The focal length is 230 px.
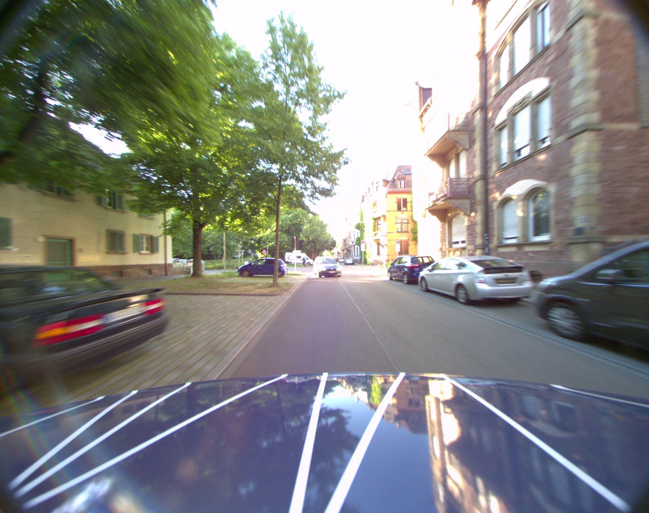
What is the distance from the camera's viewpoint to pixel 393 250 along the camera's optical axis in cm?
3541

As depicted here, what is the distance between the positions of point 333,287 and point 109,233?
47.4ft

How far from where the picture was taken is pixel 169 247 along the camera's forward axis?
1989 cm

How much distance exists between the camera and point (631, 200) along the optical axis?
697cm

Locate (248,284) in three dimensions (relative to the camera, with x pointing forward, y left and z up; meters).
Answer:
(13.79, 4.66, -1.51)

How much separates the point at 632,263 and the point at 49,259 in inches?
780

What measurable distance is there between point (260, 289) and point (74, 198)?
11594mm

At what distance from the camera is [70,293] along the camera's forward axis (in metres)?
3.11

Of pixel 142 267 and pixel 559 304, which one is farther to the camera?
pixel 142 267

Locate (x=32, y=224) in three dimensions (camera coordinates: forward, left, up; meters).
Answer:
(10.58, 13.60, 1.59)

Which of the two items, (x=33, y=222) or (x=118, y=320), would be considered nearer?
(x=118, y=320)

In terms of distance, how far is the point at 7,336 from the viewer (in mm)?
2151

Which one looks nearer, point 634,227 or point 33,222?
point 634,227

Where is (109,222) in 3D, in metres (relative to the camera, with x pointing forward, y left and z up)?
(14.31, 13.60, 2.27)

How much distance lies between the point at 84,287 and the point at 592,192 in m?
12.5

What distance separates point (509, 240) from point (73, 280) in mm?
13998

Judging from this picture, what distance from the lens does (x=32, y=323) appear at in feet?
7.69

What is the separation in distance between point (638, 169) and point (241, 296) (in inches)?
550

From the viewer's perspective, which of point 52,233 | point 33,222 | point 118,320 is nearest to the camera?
point 118,320

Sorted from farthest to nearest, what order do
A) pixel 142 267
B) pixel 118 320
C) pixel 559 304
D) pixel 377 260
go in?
pixel 377 260
pixel 142 267
pixel 559 304
pixel 118 320

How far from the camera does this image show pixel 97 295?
132 inches

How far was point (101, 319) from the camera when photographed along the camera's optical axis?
2.67 m

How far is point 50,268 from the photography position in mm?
11374
